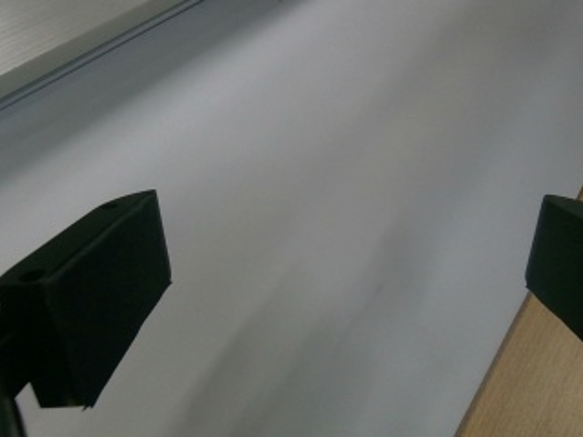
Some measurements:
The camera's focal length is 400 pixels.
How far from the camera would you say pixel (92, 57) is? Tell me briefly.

I'd say 0.219 m.

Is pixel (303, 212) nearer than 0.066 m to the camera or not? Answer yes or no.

No

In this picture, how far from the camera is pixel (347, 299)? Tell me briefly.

0.142 m, roughly.

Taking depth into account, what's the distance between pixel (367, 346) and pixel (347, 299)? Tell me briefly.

I get 0.018 m.

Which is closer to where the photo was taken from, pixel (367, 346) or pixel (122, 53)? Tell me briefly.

Pixel (367, 346) is nearer.

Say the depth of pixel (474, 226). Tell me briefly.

About 0.159 m.

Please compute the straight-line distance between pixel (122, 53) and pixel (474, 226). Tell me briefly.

roughly 0.205 m

